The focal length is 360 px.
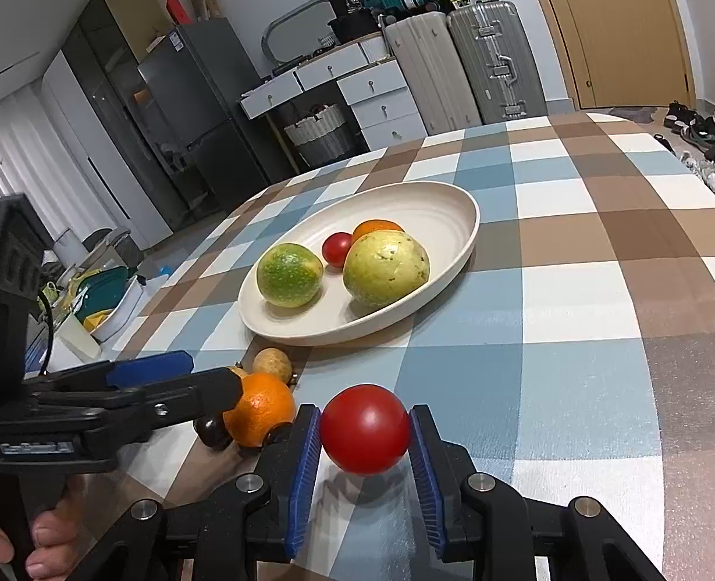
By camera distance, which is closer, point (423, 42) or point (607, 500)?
point (607, 500)

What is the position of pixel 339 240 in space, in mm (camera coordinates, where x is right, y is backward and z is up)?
(-15, -307, 43)

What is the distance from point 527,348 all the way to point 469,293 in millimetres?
63

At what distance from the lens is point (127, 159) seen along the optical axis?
2.859 meters

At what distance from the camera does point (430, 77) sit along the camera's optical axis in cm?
177.0

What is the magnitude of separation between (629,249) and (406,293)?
6.63 inches

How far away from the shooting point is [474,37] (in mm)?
1549

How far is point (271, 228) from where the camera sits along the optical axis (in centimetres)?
51.2

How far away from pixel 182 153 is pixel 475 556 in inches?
131.75

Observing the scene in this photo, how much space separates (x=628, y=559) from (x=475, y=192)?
35.3 centimetres

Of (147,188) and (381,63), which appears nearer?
(381,63)

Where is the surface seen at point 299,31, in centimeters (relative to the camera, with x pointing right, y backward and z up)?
(-41.8, -205.4, 188.8)

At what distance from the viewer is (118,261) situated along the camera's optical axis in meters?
1.432

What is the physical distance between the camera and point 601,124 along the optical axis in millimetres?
391

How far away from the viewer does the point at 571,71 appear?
6.020ft

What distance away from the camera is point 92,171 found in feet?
9.553

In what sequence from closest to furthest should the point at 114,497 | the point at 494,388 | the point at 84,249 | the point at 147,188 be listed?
1. the point at 494,388
2. the point at 114,497
3. the point at 84,249
4. the point at 147,188

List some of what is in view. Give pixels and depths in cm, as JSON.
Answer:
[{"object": "cream plate", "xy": [438, 205], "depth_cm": 32.7}, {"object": "red tomato", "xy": [365, 429], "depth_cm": 11.7}]
